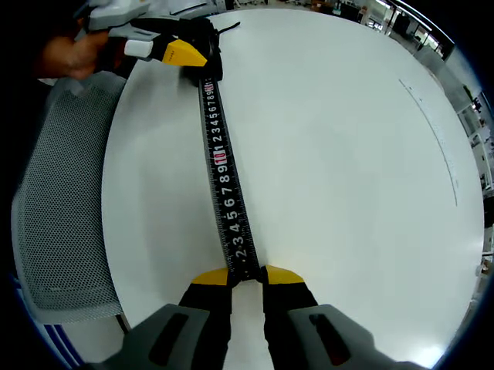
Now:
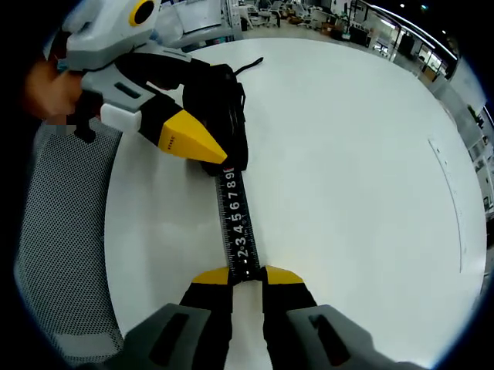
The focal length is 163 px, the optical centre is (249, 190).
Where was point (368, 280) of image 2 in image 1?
[340, 154]
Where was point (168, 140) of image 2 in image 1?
[170, 54]
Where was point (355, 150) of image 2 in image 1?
[312, 68]
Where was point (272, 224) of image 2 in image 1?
[241, 107]
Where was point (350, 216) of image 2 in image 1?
[308, 103]
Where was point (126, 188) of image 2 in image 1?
[128, 115]
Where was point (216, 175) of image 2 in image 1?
[199, 82]
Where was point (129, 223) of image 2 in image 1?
[128, 135]
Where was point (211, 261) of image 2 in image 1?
[192, 137]
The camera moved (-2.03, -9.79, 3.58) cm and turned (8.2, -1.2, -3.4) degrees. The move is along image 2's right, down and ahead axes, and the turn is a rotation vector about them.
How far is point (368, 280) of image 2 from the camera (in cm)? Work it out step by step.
Match in image 1: (340, 154)
Lens distortion: too large to triangulate
Depth ~ 10.9 cm
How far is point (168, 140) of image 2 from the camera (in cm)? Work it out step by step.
Match in image 1: (170, 54)
Lens distortion: too large to triangulate
Depth ~ 9.5 cm
